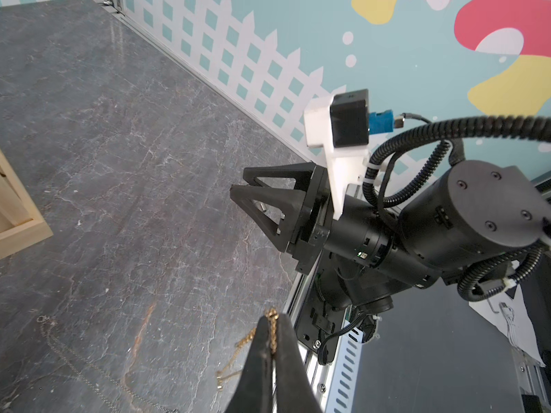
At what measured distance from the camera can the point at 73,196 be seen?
1.022 ft

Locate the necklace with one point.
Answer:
(245, 338)

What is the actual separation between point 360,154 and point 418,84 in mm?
374

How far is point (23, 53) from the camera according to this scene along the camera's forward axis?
14.90 inches

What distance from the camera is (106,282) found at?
0.284m

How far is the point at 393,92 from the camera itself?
18.09 inches

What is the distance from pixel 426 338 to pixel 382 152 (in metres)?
0.441

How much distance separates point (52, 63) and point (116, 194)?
0.278 metres

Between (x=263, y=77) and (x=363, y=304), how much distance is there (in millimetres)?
500

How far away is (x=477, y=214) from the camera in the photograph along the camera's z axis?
0.476ft

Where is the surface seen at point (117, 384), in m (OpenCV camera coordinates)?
(-0.170, 0.179, 0.248)

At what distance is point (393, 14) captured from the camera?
0.387 meters

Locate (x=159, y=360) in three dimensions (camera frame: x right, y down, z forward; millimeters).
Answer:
(-136, 169, 272)

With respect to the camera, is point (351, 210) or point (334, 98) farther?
point (351, 210)

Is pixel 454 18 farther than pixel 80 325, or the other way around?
pixel 454 18

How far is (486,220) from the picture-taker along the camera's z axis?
144 mm

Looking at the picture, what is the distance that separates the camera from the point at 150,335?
279 mm

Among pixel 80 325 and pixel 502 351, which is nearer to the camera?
pixel 80 325
